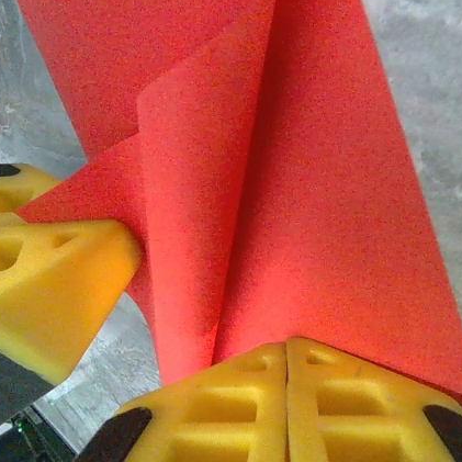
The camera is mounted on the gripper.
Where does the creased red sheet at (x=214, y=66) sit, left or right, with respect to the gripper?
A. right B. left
B
